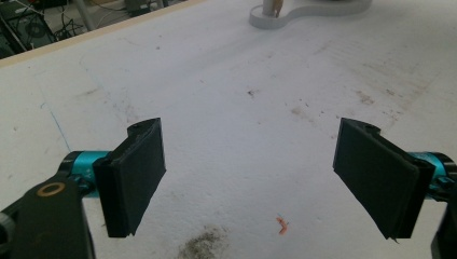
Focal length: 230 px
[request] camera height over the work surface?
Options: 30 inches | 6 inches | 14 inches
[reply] 6 inches
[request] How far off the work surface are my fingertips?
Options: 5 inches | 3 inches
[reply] 3 inches
